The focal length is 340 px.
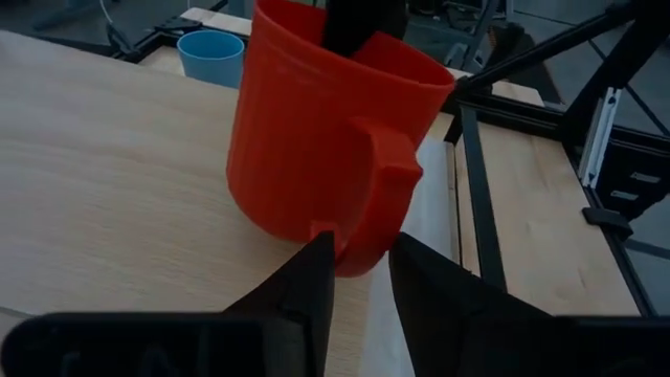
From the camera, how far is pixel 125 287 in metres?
0.156

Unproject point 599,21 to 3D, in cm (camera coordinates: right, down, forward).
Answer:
(37.6, -24.4, 48.1)

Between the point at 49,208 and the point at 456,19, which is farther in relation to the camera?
the point at 456,19

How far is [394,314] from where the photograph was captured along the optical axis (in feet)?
0.549

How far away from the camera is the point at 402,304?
95 mm

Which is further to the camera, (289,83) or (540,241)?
(540,241)

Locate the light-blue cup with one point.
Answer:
(210, 54)

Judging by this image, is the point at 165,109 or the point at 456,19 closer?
the point at 165,109

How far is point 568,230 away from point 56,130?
555 millimetres

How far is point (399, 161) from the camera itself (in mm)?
97

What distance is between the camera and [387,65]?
0.175 m

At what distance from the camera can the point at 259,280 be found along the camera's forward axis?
169mm

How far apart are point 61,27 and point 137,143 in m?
2.814

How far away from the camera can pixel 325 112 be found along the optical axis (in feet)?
0.375

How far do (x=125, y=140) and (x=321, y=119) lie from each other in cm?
16.7

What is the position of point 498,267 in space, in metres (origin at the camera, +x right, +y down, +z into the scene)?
(0.073, 0.034, 0.152)

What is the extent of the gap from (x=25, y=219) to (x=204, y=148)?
0.099 metres

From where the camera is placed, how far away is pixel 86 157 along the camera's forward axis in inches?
8.00
